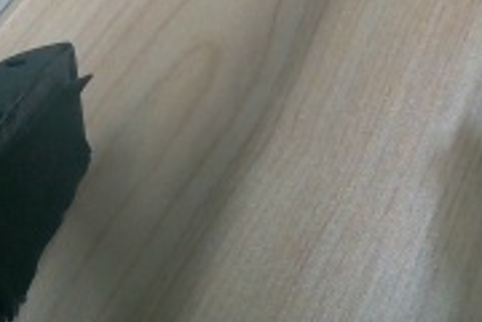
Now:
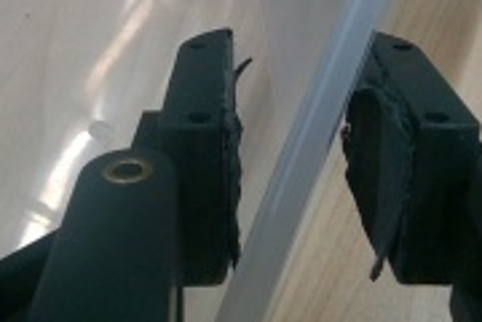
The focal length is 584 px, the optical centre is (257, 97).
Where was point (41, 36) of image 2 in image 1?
out of view
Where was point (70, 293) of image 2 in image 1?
on the gripper
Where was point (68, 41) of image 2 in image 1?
out of view
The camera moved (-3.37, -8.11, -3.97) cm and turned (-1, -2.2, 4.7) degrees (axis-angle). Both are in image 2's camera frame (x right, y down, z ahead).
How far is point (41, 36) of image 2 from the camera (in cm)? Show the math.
Same point in image 1: out of view, so can't triangulate
Depth by eye ≈ 19.9 cm
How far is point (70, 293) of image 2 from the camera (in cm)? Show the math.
Same point in image 1: it moves with the camera, so can't triangulate
Depth by eye ≈ 5.8 cm
